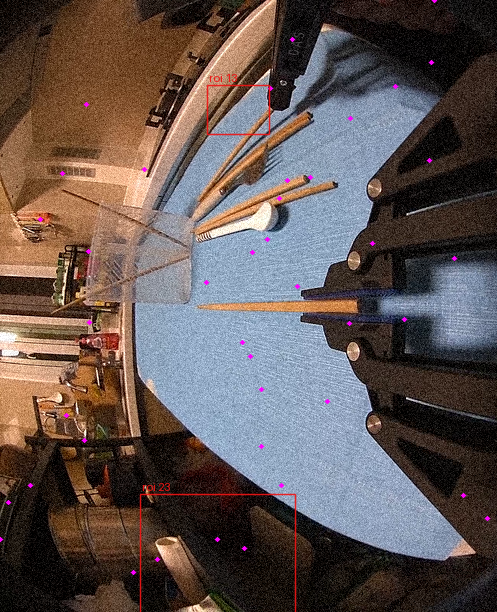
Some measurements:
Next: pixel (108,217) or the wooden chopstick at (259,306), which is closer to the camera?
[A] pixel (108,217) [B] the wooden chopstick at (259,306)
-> [B] the wooden chopstick at (259,306)
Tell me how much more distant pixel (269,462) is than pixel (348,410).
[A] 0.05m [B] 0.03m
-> [A] 0.05m
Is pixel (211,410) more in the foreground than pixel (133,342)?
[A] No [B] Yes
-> [B] Yes
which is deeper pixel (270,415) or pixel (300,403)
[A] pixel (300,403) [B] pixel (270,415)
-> [B] pixel (270,415)
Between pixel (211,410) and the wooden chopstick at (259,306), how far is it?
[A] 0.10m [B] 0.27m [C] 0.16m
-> [C] 0.16m
